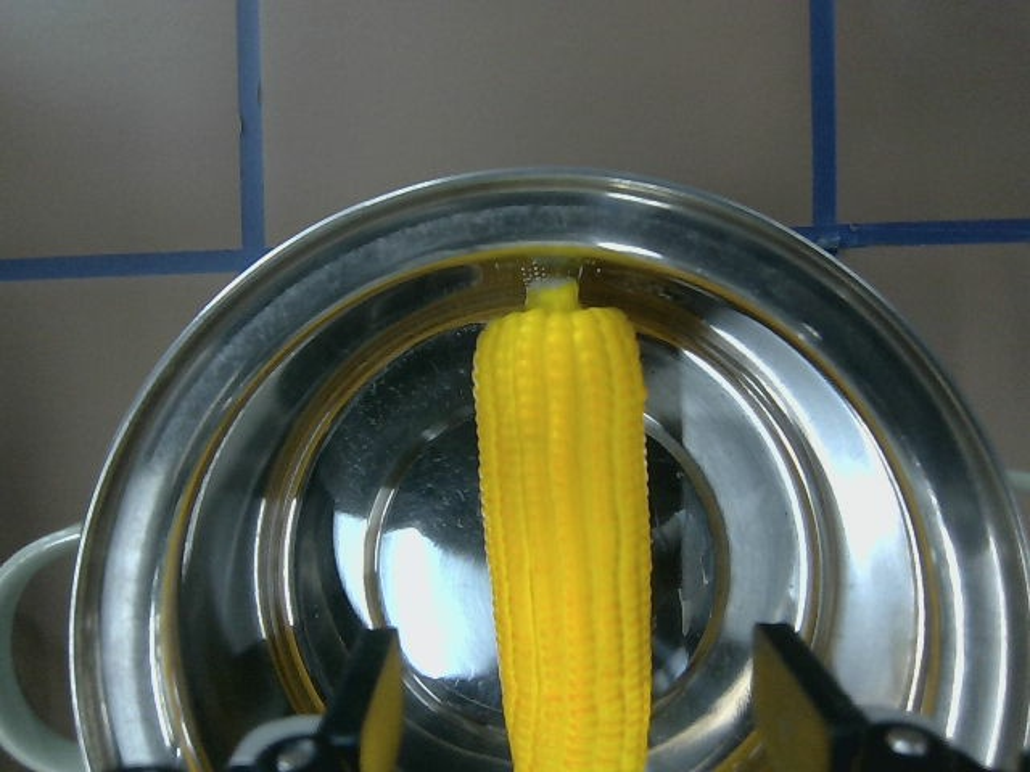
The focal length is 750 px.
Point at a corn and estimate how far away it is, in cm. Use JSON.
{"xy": [556, 373], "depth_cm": 21.7}
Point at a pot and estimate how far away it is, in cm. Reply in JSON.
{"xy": [284, 507], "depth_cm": 26.3}
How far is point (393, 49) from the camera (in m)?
0.32
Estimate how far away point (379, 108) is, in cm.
32.0
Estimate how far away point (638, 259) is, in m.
0.20
